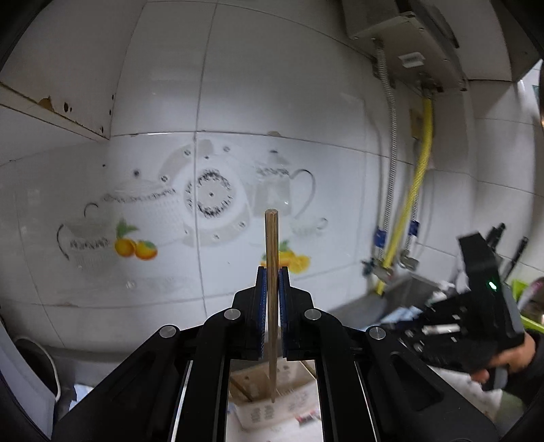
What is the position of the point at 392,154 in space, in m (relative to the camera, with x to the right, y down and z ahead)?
(0.244, -0.135, 0.365)

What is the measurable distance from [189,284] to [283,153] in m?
0.25

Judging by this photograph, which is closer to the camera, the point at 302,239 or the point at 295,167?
the point at 295,167

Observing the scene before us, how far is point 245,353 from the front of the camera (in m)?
0.07

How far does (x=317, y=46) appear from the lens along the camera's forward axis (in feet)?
0.96

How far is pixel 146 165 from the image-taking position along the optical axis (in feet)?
0.75

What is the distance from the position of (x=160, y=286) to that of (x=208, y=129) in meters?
0.24

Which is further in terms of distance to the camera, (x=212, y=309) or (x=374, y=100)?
(x=374, y=100)

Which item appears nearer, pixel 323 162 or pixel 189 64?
pixel 189 64

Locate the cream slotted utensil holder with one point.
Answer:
(268, 410)

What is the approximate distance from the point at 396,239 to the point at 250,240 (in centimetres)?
37.9

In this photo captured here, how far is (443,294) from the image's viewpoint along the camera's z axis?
1.459 feet

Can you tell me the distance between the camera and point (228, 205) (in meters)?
0.29

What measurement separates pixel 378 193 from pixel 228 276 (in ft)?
1.20

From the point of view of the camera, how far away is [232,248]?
311mm

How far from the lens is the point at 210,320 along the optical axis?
73 millimetres

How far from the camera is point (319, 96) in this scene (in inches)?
12.58

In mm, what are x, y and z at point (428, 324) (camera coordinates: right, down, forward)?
(171, 116, 164)
